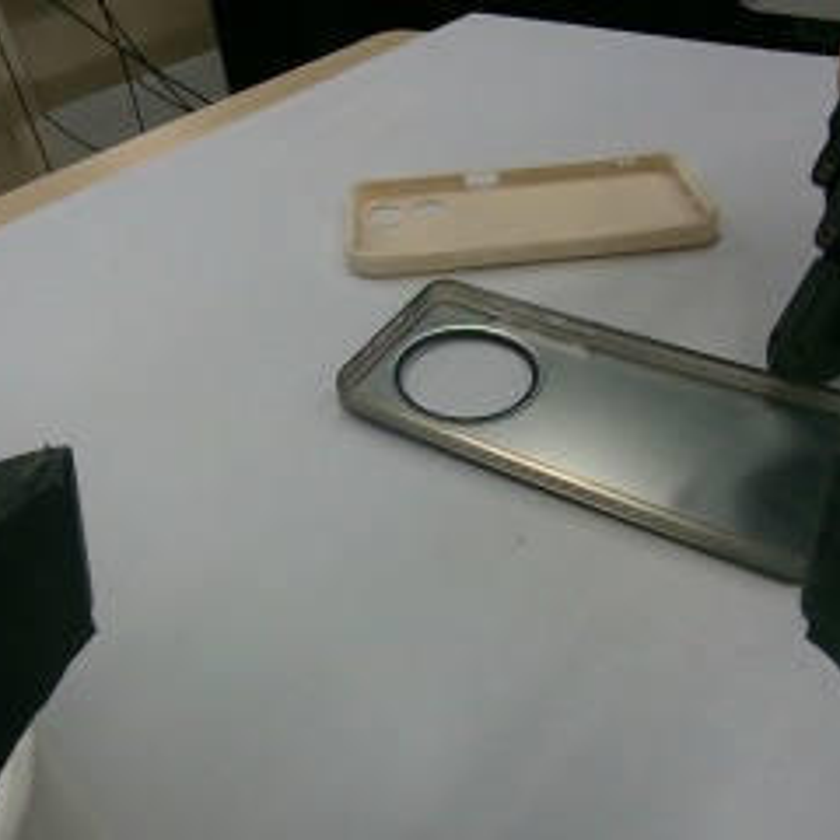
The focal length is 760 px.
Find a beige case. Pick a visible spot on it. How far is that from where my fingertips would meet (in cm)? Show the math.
Where the fingertips would meet: pixel (453, 464), depth ≈ 11.2 cm
Beige case: pixel (439, 222), depth ≈ 37.6 cm
Forward = object depth - fingertip depth = 37.6 - 11.2 = 26.4 cm
Right of the fingertips ≈ 1.8 cm
Down from the fingertips ≈ -10.5 cm
Straight-line distance = sqrt(forward^2 + right^2 + down^2) = sqrt(26.4^2 + 1.8^2 + (-10.5)^2) = 28.5 cm
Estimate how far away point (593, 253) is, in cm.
33.8
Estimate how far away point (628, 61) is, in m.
0.519
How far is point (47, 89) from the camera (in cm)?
159.2
